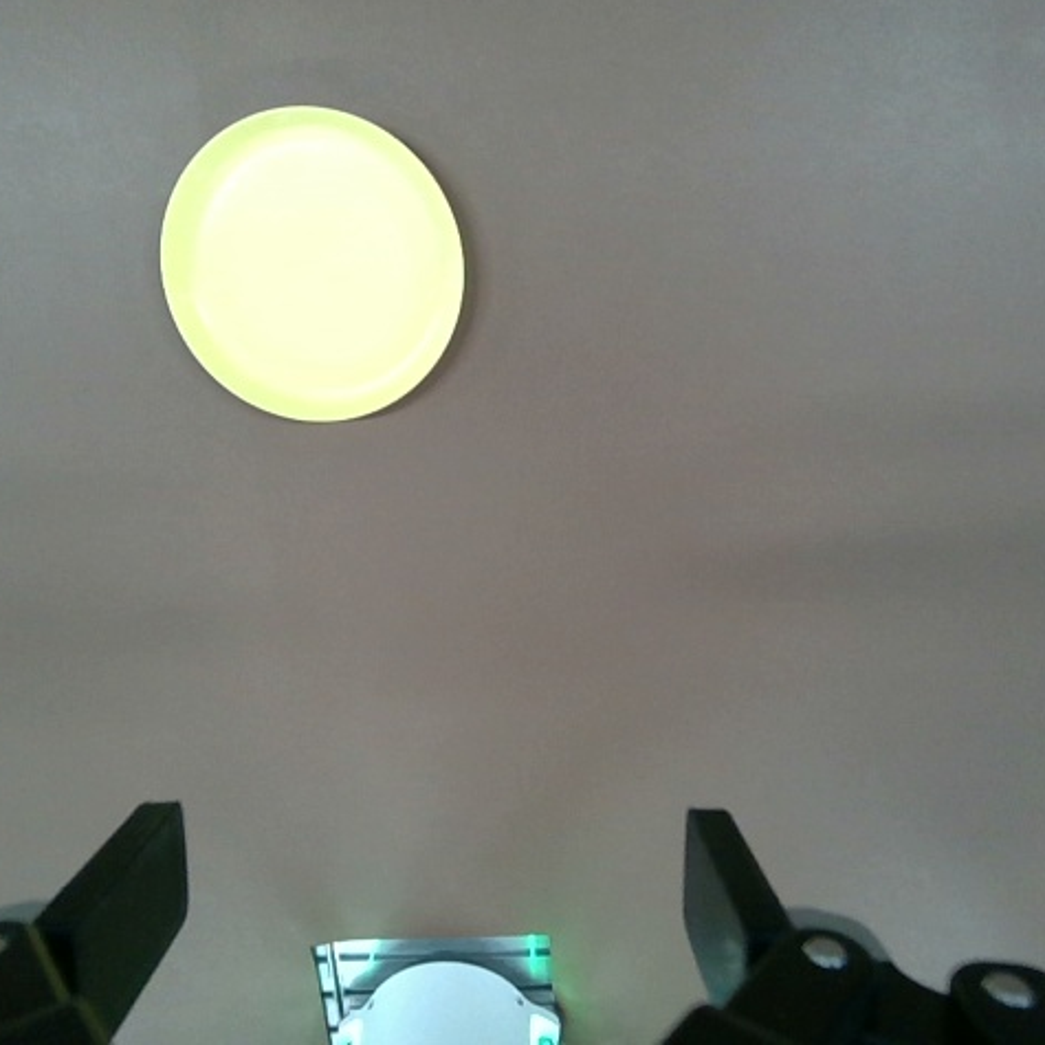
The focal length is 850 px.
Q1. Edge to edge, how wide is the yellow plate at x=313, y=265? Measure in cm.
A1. From the image, the width of the yellow plate at x=313, y=265 is estimated at 19 centimeters.

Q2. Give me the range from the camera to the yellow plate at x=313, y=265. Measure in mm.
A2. The camera sees the yellow plate at x=313, y=265 at a depth of 530 millimeters.

